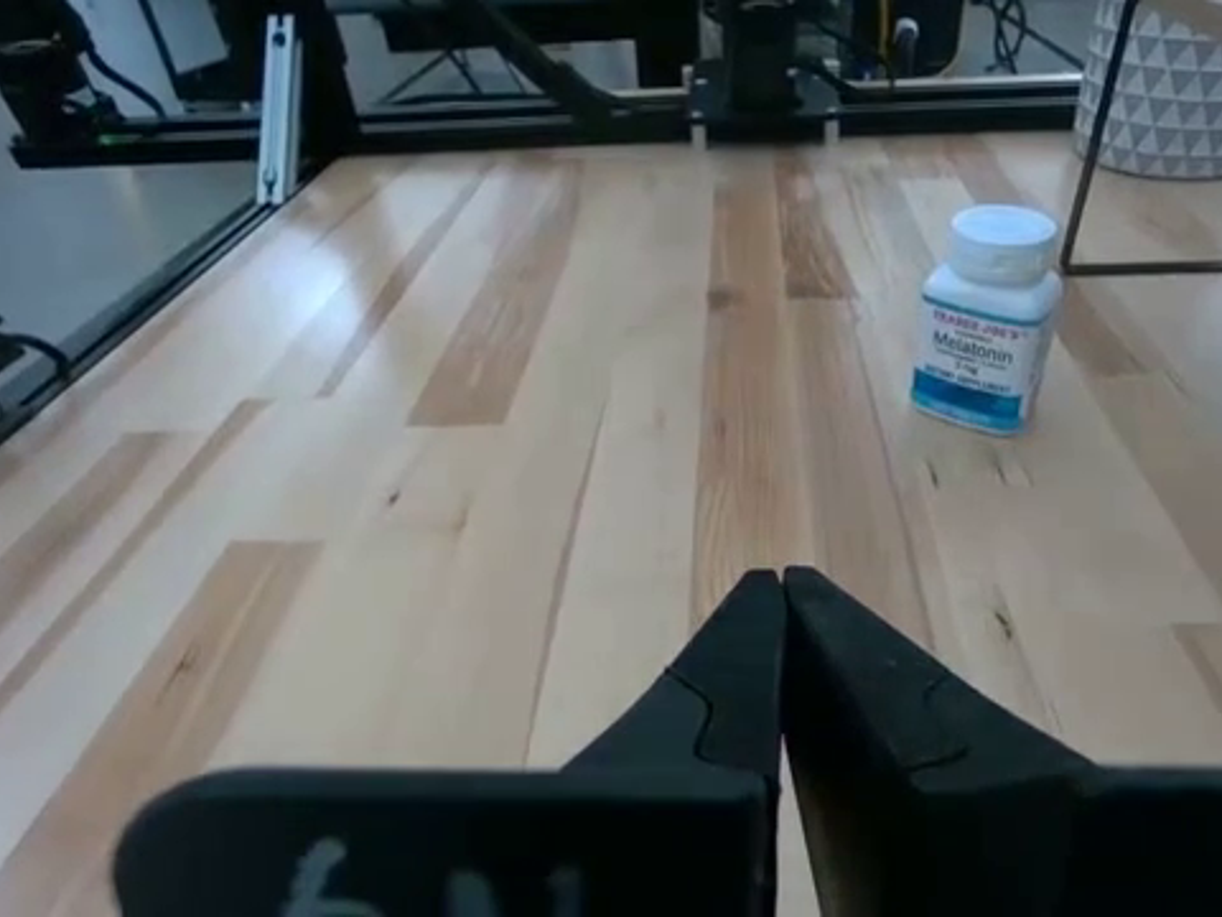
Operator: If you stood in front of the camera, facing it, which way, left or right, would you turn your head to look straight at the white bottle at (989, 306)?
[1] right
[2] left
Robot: 2
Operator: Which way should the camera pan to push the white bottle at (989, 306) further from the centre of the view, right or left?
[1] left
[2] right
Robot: 1
